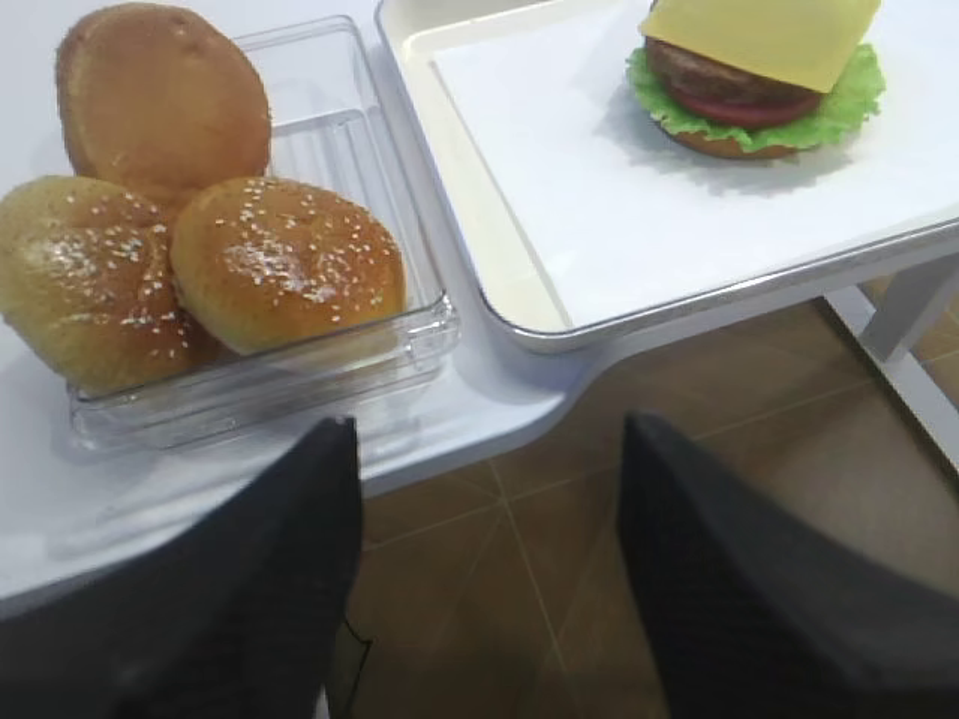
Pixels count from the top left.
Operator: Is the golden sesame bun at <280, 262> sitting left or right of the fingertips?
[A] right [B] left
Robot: [B]
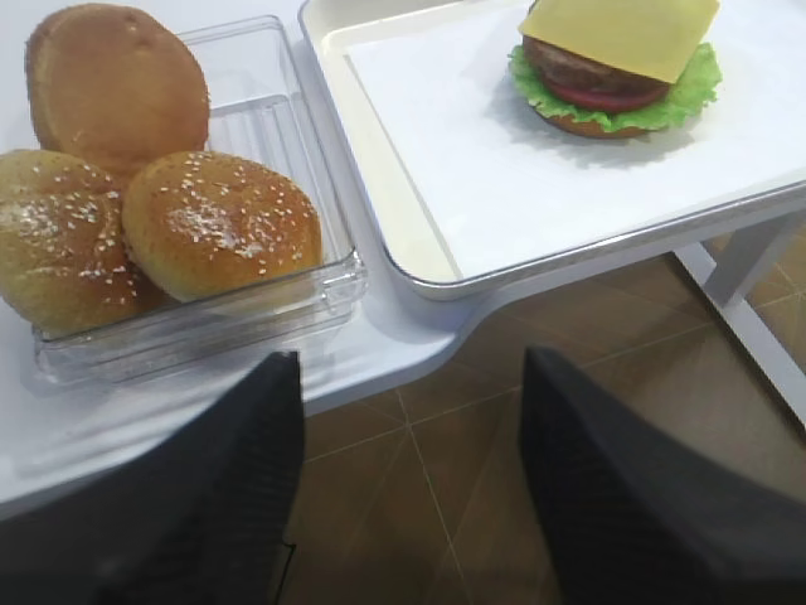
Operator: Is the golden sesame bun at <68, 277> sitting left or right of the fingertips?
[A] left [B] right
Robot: [A]
